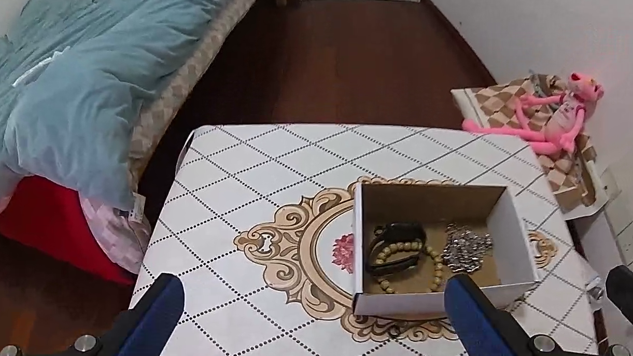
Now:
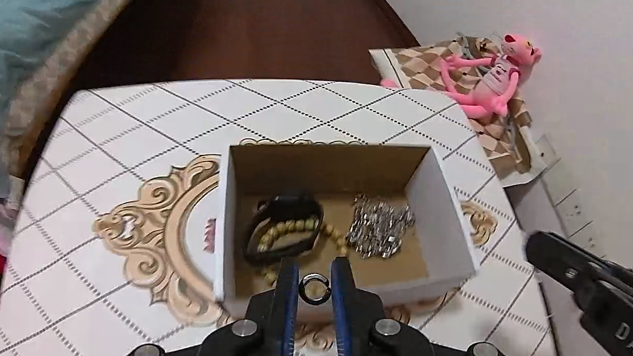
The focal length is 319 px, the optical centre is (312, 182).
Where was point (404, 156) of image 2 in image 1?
[486, 194]
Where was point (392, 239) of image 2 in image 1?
[475, 259]
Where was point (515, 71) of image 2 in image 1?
[581, 108]
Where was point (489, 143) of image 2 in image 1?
[558, 178]
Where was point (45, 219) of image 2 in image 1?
[184, 232]
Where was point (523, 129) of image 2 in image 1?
[588, 164]
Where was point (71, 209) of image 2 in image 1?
[211, 226]
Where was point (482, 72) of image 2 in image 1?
[553, 109]
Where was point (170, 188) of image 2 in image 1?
[302, 213]
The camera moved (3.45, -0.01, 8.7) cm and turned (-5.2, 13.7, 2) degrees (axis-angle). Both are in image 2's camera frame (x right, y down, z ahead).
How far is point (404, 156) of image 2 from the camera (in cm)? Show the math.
Same point in image 1: (486, 194)
Lens distortion: too large to triangulate
Depth by eye ≈ 27.2 cm
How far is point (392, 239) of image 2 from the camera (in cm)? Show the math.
Same point in image 1: (475, 259)
Lens distortion: too large to triangulate
Depth by eye ≈ 28.3 cm
